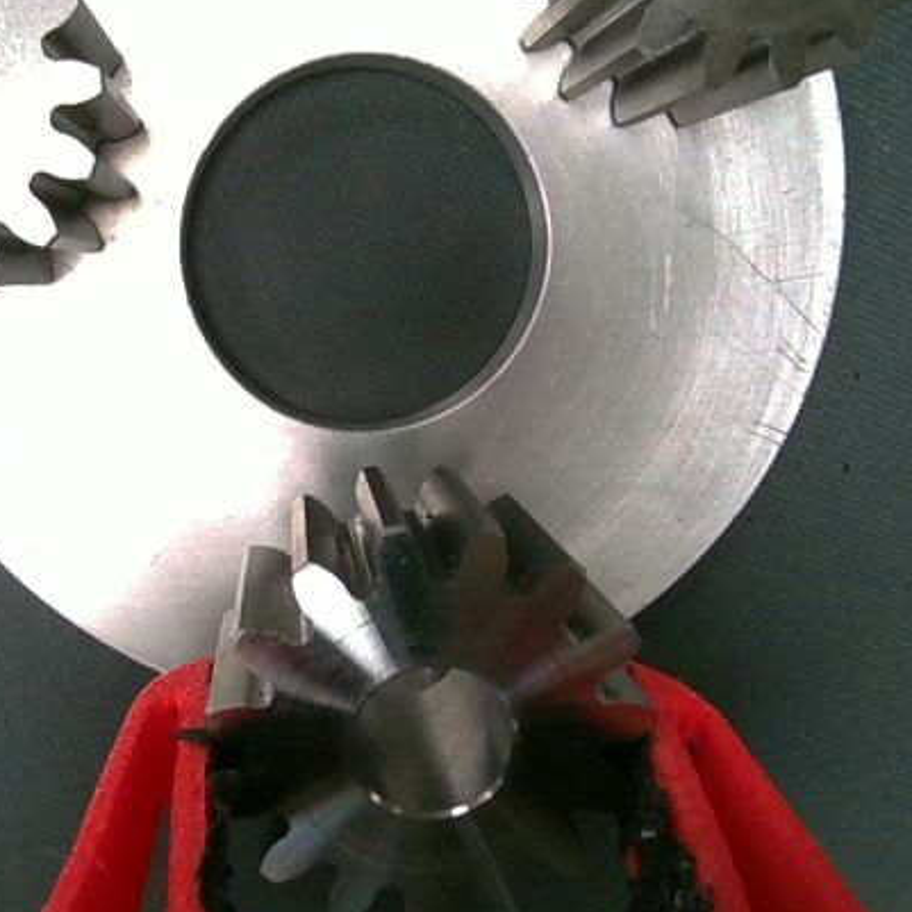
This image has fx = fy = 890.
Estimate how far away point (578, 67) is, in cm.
11.6
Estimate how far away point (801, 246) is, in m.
0.129
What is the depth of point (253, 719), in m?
0.079
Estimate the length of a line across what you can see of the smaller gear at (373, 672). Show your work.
True size ≈ 4.7 cm
Opposite edges: (252, 551), (570, 869)
Size in the image = √((570 - 252)² + (869 - 551)²) = 450 px
